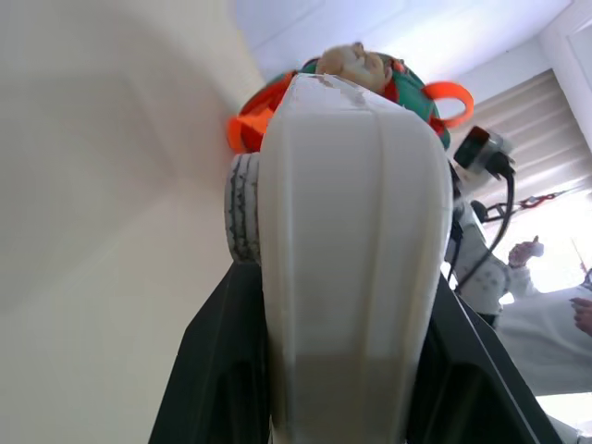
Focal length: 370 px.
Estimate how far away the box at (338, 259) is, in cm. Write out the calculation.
True size ≈ 2.9 cm
Opposite edges: (261, 259), (442, 259)
Apparent size = 442 - 261 = 181 px
Distance from the camera = focal length * true size / apparent size = 370 * 2.9 / 181 = 5.9 cm
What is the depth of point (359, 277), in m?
0.06
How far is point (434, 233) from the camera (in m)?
0.06
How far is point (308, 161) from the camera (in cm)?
5.8
